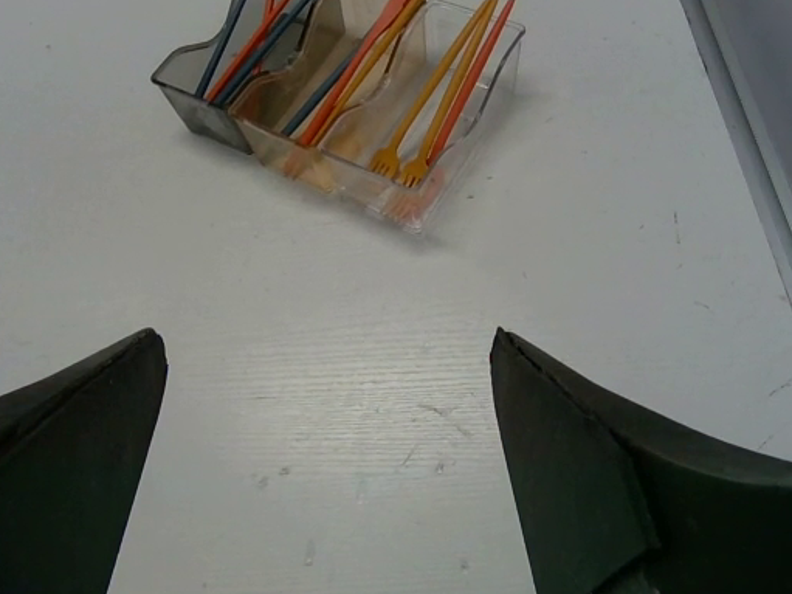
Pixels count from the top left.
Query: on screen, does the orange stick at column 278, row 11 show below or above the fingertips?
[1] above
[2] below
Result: [1]
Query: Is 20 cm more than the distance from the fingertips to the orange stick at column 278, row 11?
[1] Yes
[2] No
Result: [2]
